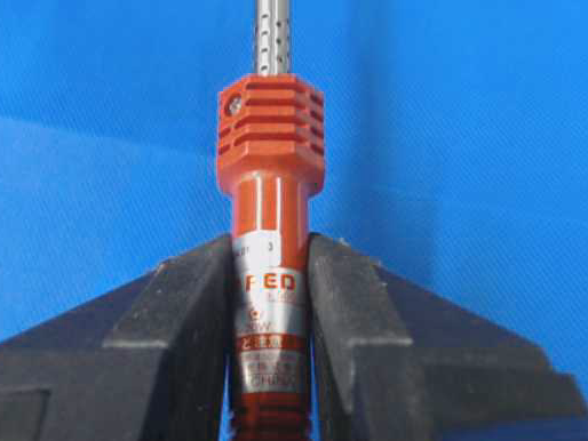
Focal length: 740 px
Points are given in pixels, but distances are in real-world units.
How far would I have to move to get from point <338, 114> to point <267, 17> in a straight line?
About 57 millimeters

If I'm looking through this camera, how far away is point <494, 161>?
About 205 millimeters

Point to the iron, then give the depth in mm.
<270, 207>, 152 millimeters

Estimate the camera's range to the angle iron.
This image doesn't seem to have an angle iron in it.

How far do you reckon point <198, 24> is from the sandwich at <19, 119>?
I can't spot any sandwich.

